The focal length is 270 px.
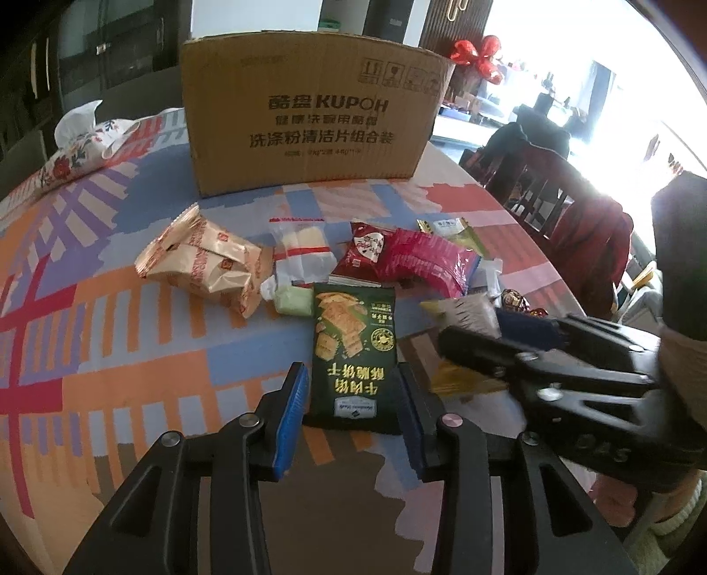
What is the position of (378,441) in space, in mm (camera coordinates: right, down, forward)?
(15, 73, 128)

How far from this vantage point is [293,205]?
222mm

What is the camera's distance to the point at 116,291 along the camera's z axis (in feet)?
0.479

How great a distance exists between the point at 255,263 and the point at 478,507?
159 millimetres

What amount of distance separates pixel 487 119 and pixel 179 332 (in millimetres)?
3150

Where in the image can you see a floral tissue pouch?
[84,142]

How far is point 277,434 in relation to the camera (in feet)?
0.245

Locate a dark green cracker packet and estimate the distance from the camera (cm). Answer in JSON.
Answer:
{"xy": [354, 350], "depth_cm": 14.0}

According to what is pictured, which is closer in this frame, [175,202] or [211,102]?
[211,102]

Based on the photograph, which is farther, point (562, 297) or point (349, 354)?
point (562, 297)

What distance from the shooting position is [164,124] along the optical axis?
1.063 feet

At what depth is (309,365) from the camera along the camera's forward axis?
0.146 m

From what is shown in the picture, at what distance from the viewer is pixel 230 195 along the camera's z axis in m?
0.220

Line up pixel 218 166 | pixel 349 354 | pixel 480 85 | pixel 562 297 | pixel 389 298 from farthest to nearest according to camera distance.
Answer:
1. pixel 480 85
2. pixel 562 297
3. pixel 218 166
4. pixel 389 298
5. pixel 349 354

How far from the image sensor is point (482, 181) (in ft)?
1.370

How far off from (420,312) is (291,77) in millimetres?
197

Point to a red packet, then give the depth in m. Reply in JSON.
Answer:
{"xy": [367, 252], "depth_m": 0.176}

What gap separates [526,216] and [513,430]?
0.520 m

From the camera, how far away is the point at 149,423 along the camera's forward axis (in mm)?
108

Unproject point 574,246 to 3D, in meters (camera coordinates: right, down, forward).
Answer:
(0.467, -0.113, 0.415)

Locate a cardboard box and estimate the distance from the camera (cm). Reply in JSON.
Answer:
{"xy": [309, 111], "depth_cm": 17.8}
